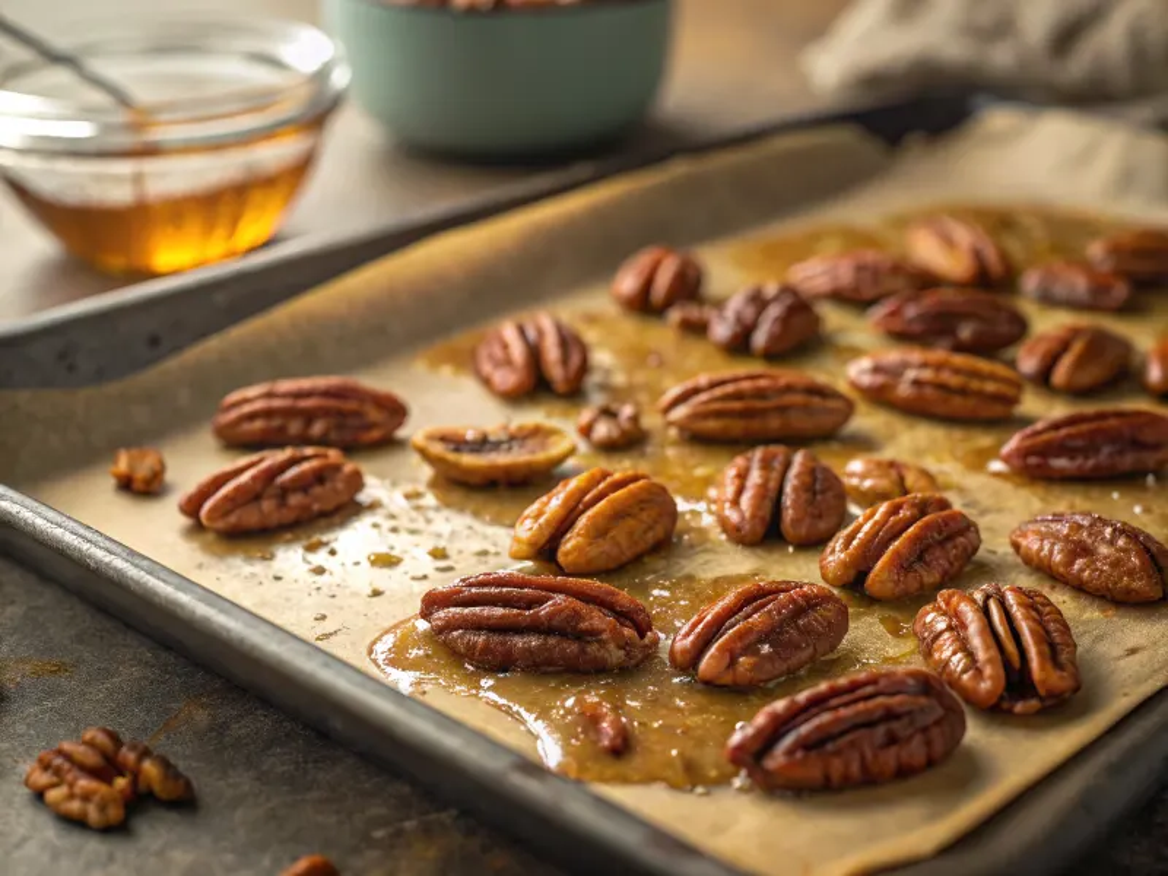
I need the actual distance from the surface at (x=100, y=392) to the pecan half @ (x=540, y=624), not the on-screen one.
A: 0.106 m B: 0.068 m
A
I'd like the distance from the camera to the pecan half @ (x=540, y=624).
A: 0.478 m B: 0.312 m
B
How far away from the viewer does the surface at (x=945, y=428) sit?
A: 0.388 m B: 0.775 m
A
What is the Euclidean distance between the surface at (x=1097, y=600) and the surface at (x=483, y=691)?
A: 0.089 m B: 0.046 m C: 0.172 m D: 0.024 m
A
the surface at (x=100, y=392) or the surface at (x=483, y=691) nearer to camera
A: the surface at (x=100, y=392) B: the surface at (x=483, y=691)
B
